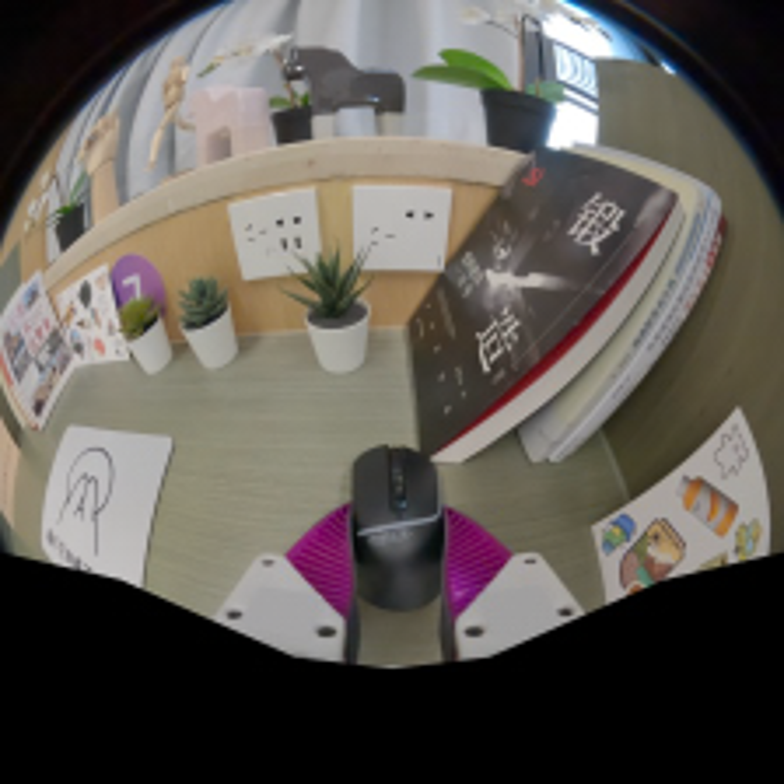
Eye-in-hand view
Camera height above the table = 19.9 centimetres
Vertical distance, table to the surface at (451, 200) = 14.6 centimetres
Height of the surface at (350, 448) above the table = 0.0 centimetres
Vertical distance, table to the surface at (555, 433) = 3.7 centimetres
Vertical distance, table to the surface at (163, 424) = 0.0 centimetres
